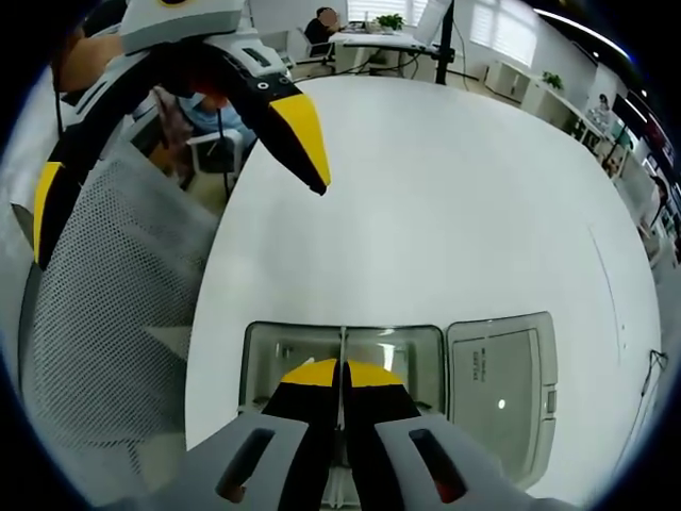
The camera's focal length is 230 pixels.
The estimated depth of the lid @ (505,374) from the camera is 115 mm.
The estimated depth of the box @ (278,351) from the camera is 157 mm.
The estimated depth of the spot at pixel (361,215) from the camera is 217 mm.
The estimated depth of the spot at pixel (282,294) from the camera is 181 mm.
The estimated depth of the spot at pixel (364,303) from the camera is 175 mm.
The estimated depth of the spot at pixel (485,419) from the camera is 101 mm.
